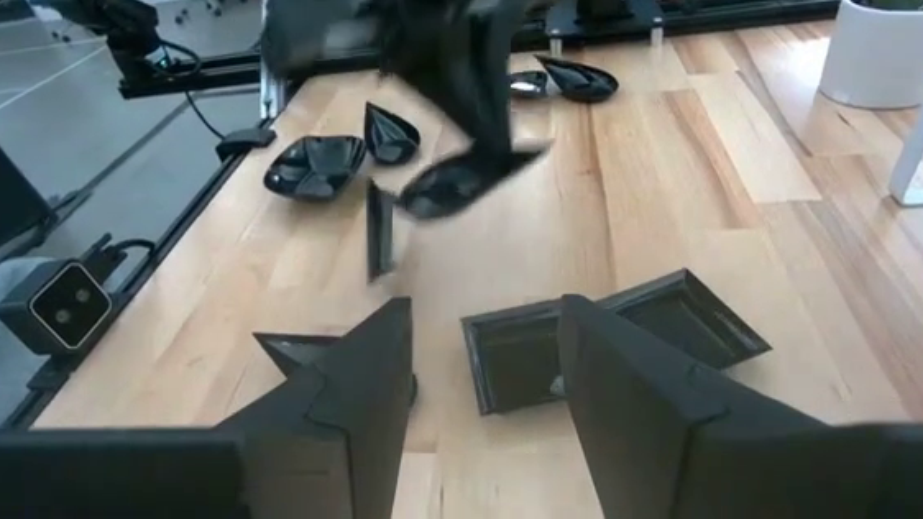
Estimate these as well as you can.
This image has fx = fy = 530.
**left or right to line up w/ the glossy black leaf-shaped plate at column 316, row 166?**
left

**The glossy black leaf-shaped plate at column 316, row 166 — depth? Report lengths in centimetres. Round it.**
45

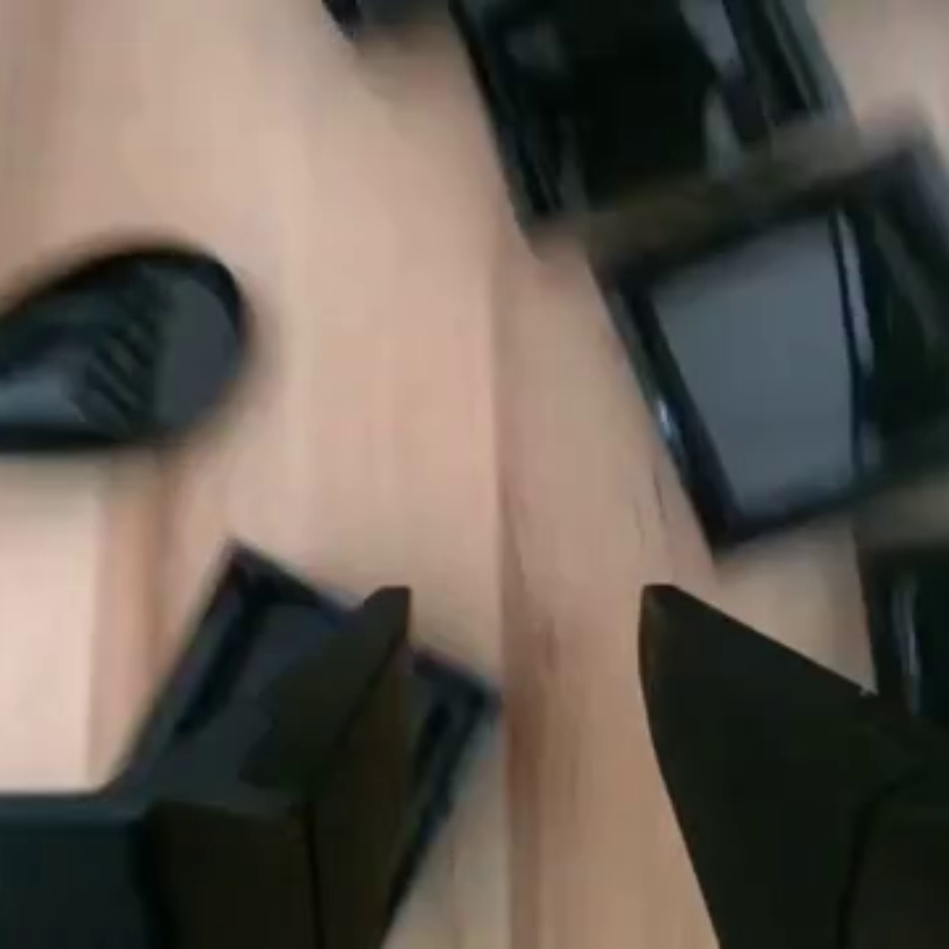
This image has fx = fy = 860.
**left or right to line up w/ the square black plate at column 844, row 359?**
right

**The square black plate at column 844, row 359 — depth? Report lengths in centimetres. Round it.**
15

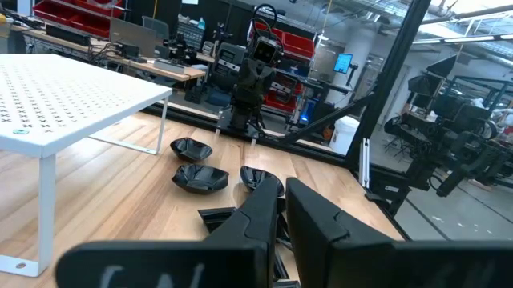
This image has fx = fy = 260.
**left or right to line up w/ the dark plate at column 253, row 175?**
left

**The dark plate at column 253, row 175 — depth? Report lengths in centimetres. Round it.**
52

